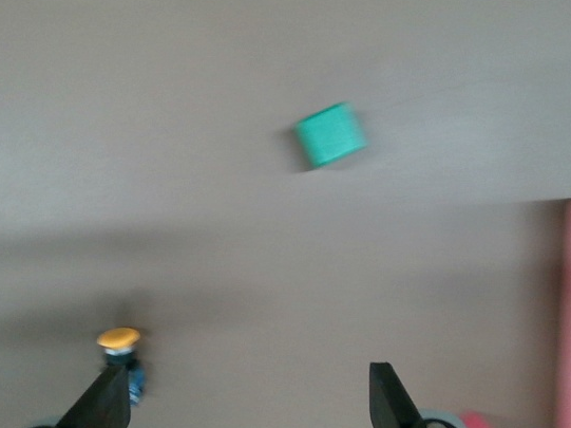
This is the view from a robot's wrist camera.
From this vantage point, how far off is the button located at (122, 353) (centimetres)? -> 43.1 centimetres.
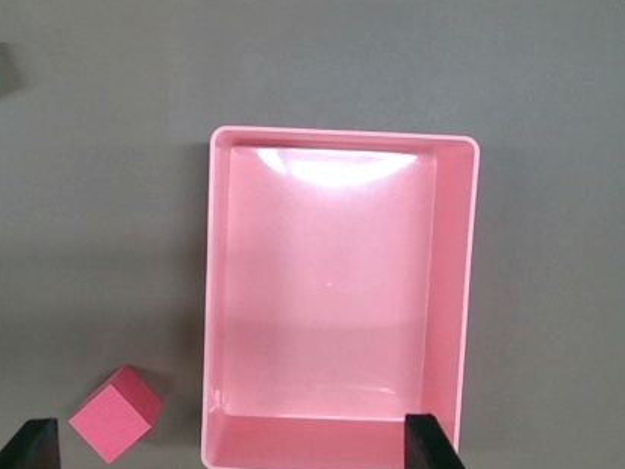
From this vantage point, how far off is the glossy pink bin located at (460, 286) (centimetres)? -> 55.8 centimetres.
